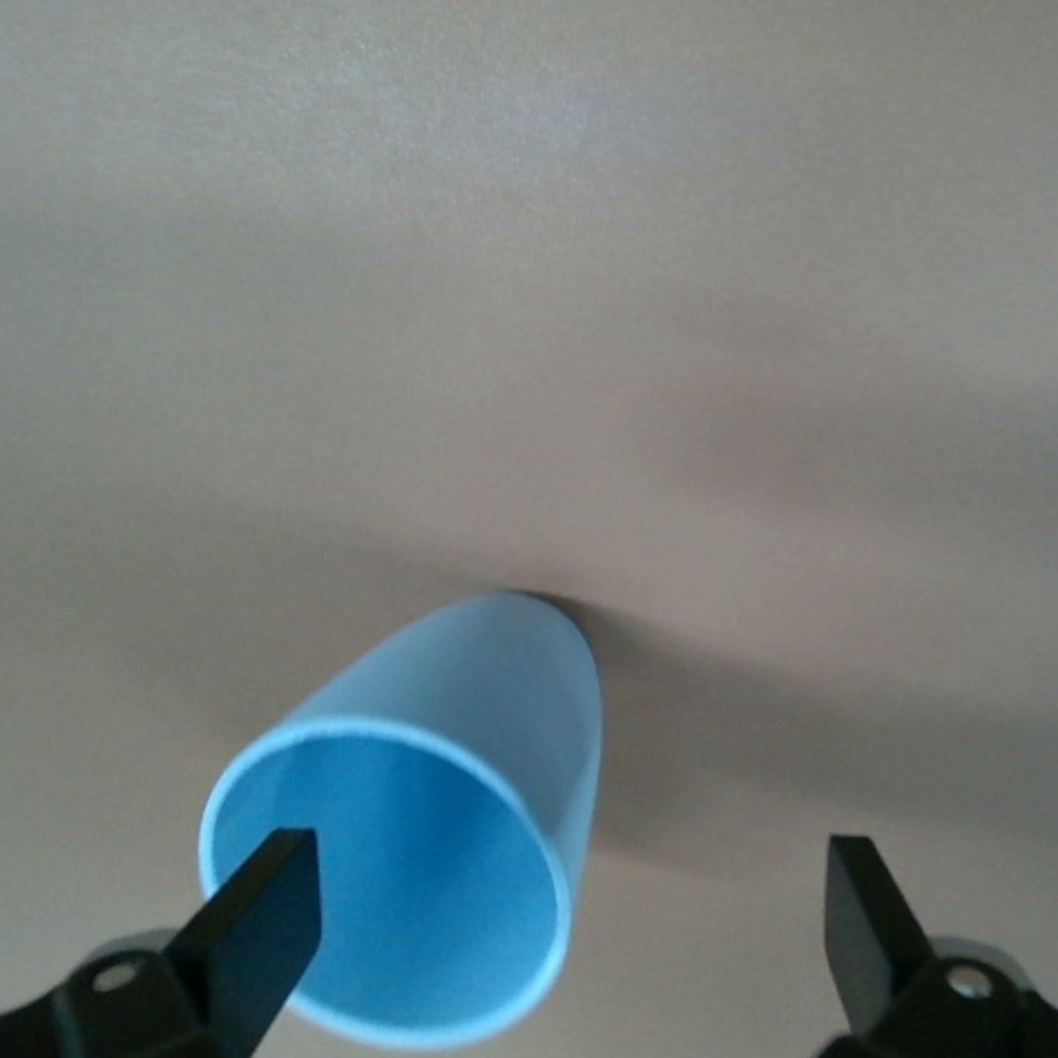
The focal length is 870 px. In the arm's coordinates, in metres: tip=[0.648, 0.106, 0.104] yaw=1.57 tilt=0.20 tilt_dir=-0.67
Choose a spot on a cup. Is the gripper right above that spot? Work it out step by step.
Cup: pixel (420, 858)
Where the gripper would land: (641, 642)
Offset right in the image ≈ -0.055 m
Offset up in the image ≈ -0.043 m
Image right, in the arm's axes = (cos(yaw), sin(yaw)) = (cos(1.57), sin(1.57)) = (0.001, 1.000)
Image up, in the arm's axes = (-sin(yaw), cos(yaw)) = (-1.000, 0.001)
Move = offset right · image right + offset up · image up = -0.055 · (0.001, 1.000) + (-0.043) · (-1.000, 0.001) = (0.043, -0.055) m
Target = tip + move = (0.648, 0.106) + (0.043, -0.055) = (0.691, 0.051) m
Distance to move = √(0.043² + (-0.055)²) = 0.070 m
Lined up (within 0.02 m)? 0.070 ≥ 0.02, so no
